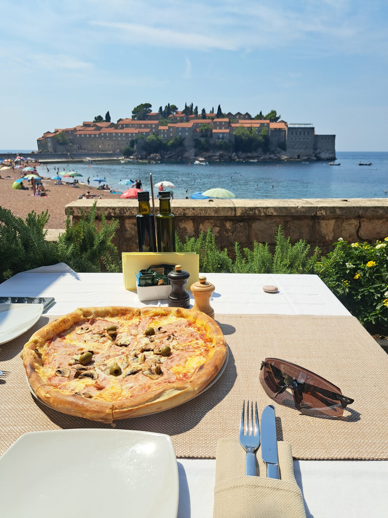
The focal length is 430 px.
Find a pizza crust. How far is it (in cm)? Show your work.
Location: (137, 401)
Edges: (27, 374), (225, 357)
Apparent size = √((225 − 27)² + (374 − 357)²) = 199 px
Physical size ≈ 28.4 cm
Depth = focal length × physical size / apparent size = 430 × 28.4 / 199 = 61.4 cm
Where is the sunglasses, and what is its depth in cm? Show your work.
Location: (302, 388)
Edges: (260, 367), (345, 408)
Apparent size = √((345 − 260)² + (408 − 367)²) = 94 px
Physical size ≈ 13.6 cm
Depth = focal length × physical size / apparent size = 430 × 13.6 / 94 = 62.2 cm
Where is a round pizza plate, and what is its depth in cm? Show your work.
Location: (199, 393)
Edges: (39, 401), (219, 378)
Apparent size = √((219 − 39)² + (401 − 378)²) = 181 px
Physical size ≈ 27.9 cm
Depth = focal length × physical size / apparent size = 430 × 27.9 / 181 = 66.3 cm
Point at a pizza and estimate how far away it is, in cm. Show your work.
Location: (123, 361)
Edges: (27, 370), (225, 350)
Apparent size = √((225 − 27)² + (370 − 350)²) = 199 px
Physical size ≈ 32.0 cm
Depth = focal length × physical size / apparent size = 430 × 32.0 / 199 = 69.1 cm
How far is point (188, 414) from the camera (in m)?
0.61
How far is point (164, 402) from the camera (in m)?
0.58
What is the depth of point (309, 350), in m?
0.76
